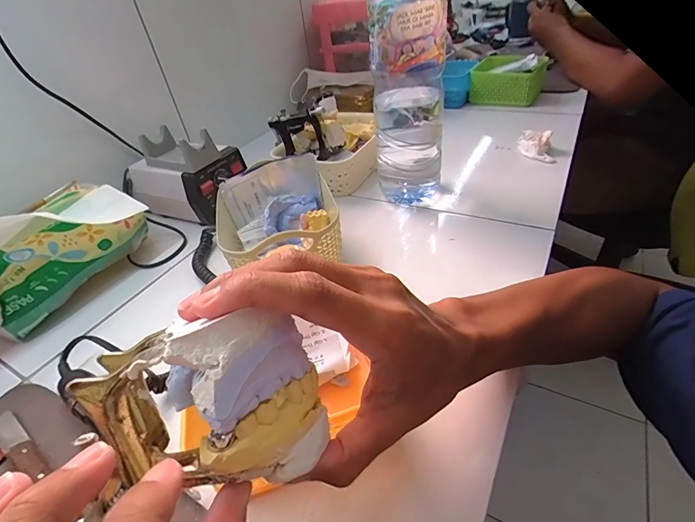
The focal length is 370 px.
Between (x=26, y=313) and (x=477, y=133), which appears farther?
(x=477, y=133)

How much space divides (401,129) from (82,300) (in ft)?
1.400

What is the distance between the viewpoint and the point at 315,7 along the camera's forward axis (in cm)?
80.7

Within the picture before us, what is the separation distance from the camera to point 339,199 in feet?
1.760

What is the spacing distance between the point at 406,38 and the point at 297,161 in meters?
0.173

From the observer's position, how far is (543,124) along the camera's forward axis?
2.441ft

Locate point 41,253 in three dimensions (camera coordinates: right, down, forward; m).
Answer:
(-0.319, -0.008, 0.384)

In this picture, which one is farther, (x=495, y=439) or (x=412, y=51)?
(x=412, y=51)

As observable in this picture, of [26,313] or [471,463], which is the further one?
[26,313]

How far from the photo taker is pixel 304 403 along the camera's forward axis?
6.18 inches

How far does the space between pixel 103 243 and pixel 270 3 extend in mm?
704

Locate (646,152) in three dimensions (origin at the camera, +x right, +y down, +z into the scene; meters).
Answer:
(0.772, -0.281, 0.951)

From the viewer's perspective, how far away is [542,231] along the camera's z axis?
0.432 m

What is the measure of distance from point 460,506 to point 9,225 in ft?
1.430

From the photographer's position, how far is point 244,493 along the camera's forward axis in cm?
14.4

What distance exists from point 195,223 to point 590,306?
48.1 cm

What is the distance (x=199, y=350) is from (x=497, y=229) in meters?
0.413

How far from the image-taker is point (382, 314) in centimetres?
15.7

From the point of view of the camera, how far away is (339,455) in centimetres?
16.6

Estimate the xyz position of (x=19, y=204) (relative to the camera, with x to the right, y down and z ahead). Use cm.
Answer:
(-48.4, -8.4, 54.4)

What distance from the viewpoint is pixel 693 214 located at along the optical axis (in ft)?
2.718

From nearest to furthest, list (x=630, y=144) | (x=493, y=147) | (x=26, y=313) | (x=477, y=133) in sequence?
(x=26, y=313) < (x=493, y=147) < (x=477, y=133) < (x=630, y=144)

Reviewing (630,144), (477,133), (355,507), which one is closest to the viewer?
(355,507)
